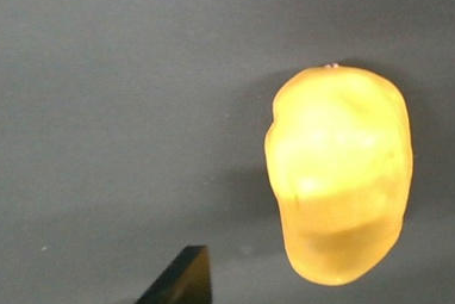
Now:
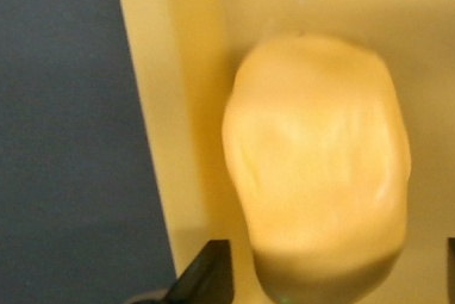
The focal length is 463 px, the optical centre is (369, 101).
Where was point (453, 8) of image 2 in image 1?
out of view
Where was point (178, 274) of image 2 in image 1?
on the gripper
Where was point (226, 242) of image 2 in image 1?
on the gripper
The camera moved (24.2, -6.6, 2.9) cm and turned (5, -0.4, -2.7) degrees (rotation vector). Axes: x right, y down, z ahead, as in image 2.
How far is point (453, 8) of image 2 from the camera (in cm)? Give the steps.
In image 1: out of view, so can't triangulate
Depth by eye ≈ 18.1 cm
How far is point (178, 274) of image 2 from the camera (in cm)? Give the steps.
In image 1: it moves with the camera, so can't triangulate
Depth by eye ≈ 17.2 cm
